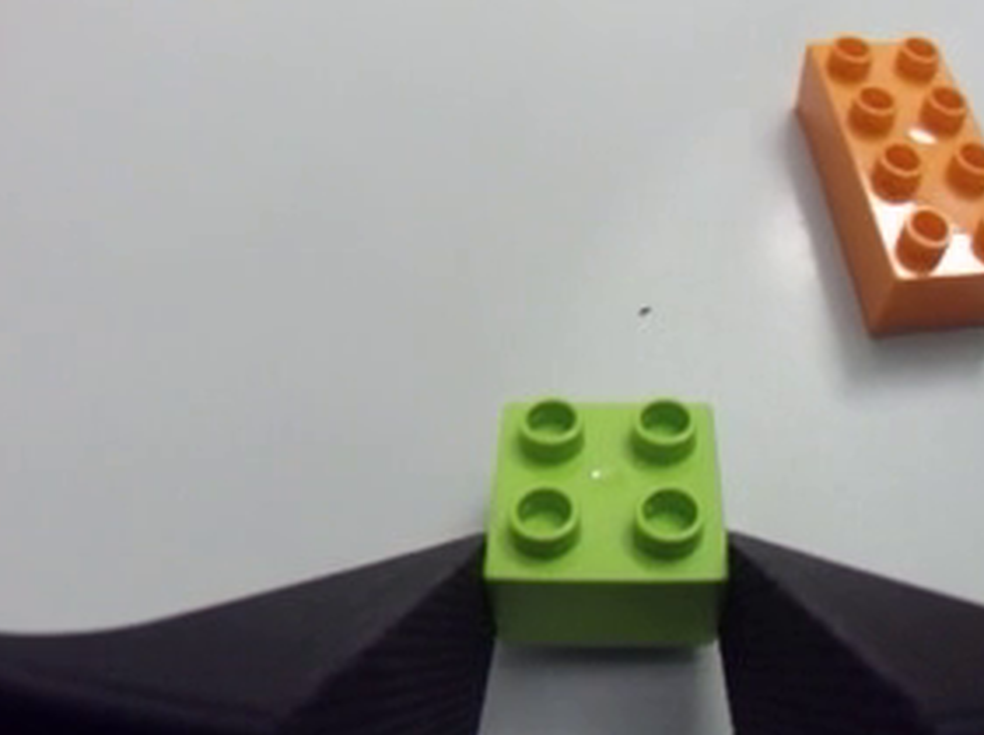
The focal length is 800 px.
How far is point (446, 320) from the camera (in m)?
0.150
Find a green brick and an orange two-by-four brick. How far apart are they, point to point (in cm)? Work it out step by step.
Green brick: pixel (611, 547), depth ≈ 10.6 cm
Orange two-by-four brick: pixel (943, 260), depth ≈ 13.0 cm
Difference across the image ≈ 7.2 cm
Depth difference = 13.0 - 10.6 = 2.4 cm
Total distance = sqrt(difference across the image^2 + depth difference^2) = sqrt(7.2^2 + 2.4^2) = 7.6 cm
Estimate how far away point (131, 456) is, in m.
0.137
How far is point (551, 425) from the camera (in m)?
0.120
